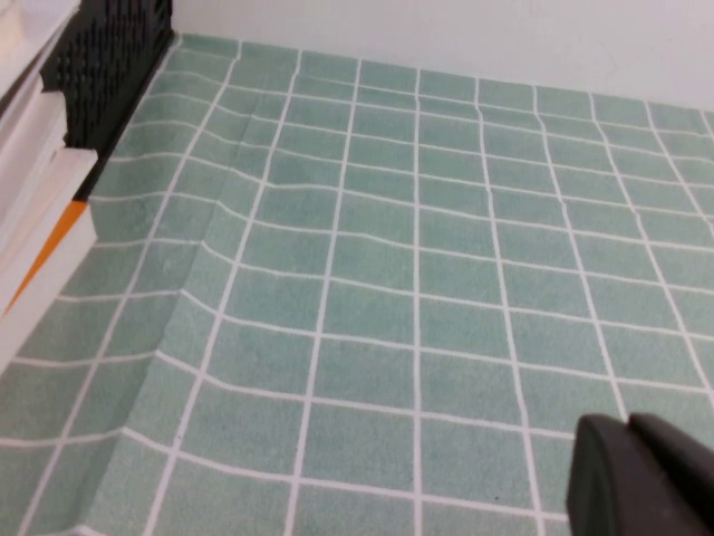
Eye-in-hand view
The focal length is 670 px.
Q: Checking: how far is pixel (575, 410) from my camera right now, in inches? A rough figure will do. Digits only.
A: 12
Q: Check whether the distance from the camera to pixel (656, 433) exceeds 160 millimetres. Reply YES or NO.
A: NO
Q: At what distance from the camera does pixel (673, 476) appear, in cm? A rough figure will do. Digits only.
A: 9
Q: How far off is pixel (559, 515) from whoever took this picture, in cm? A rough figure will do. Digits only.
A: 27
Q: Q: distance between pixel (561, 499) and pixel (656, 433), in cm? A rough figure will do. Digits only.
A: 19
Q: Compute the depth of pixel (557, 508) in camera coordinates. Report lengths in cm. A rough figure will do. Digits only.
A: 28
